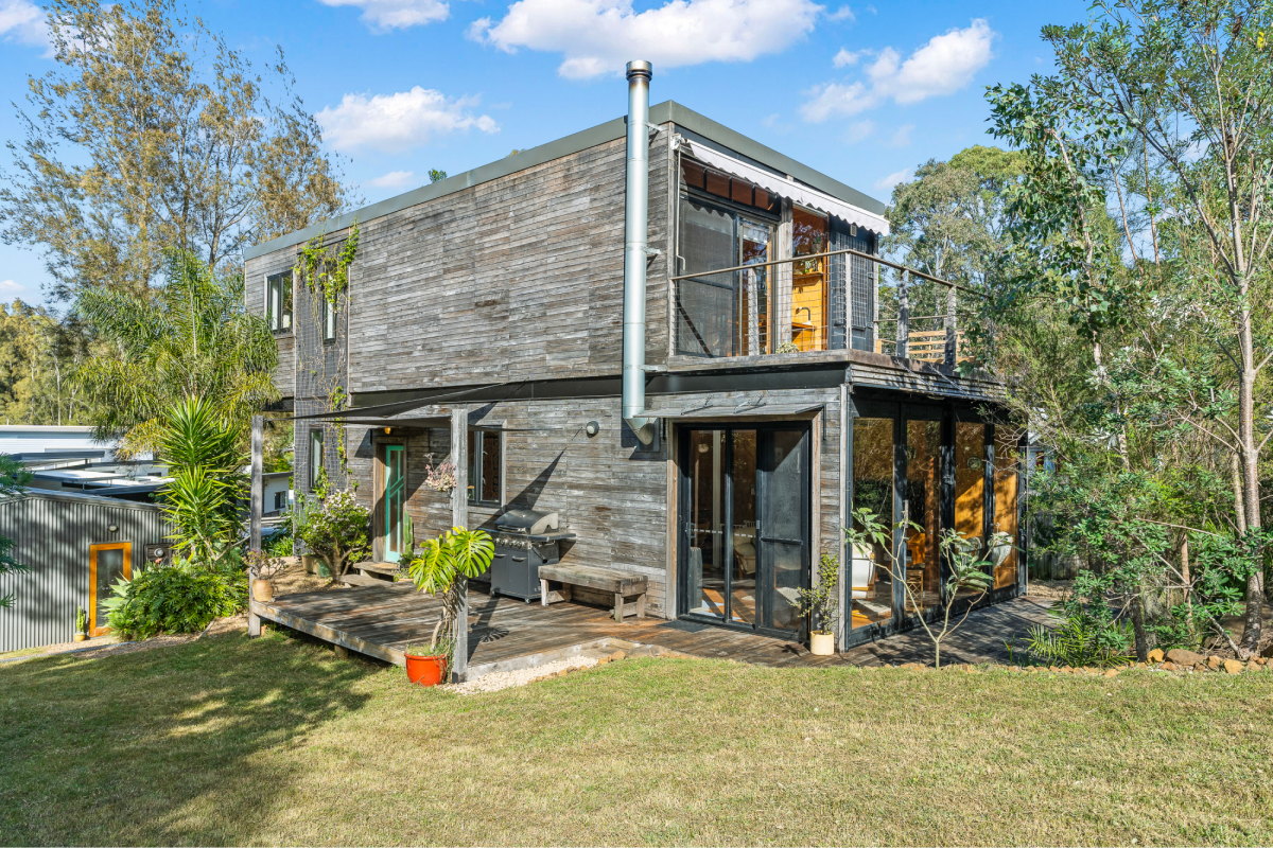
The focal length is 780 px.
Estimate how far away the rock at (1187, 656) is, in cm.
646.1
